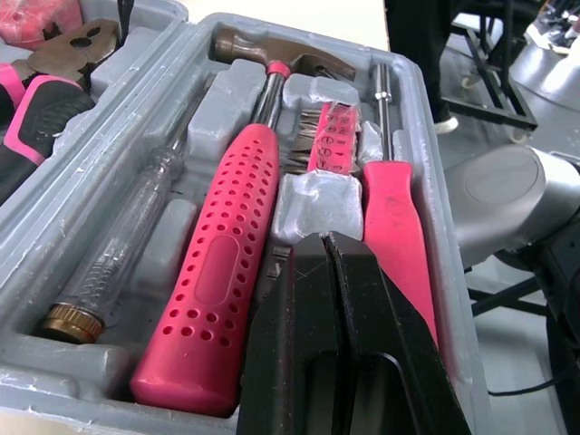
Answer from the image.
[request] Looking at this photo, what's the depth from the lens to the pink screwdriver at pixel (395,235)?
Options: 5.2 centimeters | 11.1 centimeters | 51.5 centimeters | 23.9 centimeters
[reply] 11.1 centimeters
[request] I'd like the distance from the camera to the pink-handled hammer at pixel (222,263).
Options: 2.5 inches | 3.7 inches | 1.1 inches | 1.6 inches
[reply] 3.7 inches
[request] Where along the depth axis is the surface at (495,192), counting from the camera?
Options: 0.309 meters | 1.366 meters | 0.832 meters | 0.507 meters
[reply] 0.309 meters
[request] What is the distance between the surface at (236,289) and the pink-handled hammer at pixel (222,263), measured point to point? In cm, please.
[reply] 0.8 centimeters
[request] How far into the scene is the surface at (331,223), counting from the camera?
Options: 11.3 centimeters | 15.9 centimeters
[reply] 11.3 centimeters
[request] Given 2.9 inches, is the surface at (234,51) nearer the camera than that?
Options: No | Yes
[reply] No
